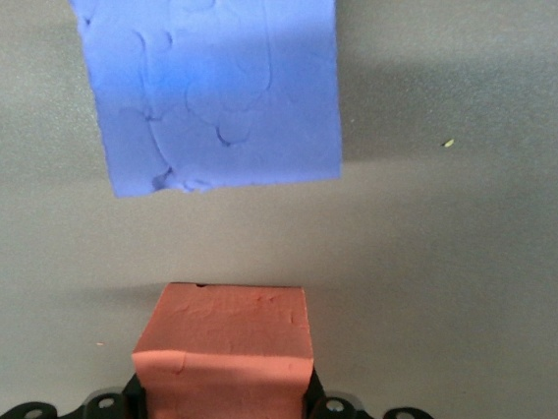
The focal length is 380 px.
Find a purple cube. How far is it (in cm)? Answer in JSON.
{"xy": [212, 93], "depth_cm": 9.2}
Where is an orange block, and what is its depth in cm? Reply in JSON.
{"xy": [224, 344], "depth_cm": 12.9}
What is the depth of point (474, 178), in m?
0.152
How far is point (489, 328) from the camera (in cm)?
17.4
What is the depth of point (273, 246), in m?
0.167
